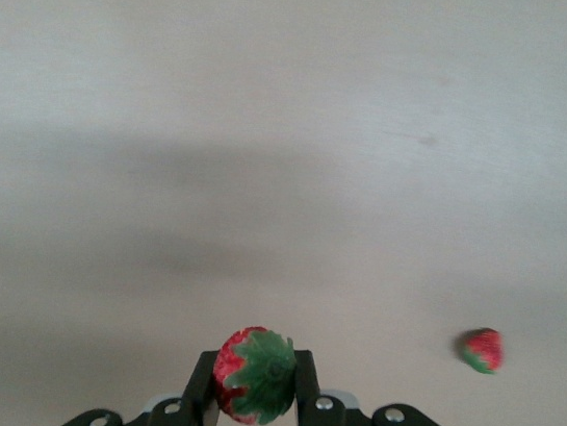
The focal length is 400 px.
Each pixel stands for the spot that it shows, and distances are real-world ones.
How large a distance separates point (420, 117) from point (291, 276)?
0.171 meters

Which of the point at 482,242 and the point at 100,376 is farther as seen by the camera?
the point at 100,376

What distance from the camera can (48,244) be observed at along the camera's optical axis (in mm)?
366

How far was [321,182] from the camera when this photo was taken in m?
0.339

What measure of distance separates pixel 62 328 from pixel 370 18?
38.8cm

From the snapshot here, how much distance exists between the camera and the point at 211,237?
0.354m

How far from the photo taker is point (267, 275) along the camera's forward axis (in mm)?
356

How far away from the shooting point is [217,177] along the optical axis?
345mm

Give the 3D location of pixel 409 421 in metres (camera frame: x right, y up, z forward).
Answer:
(0.033, -0.055, 0.104)

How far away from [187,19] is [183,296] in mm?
235

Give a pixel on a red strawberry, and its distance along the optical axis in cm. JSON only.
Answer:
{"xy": [255, 375], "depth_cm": 13.3}

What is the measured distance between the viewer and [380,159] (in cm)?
33.2

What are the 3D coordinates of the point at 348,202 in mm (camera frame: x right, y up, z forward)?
(54, 9, 340)

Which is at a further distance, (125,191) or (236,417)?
(125,191)

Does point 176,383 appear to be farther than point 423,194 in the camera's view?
Yes

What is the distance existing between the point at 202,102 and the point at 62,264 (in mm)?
198

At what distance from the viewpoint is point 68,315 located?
37.8 cm

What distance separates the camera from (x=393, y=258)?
13.61 inches
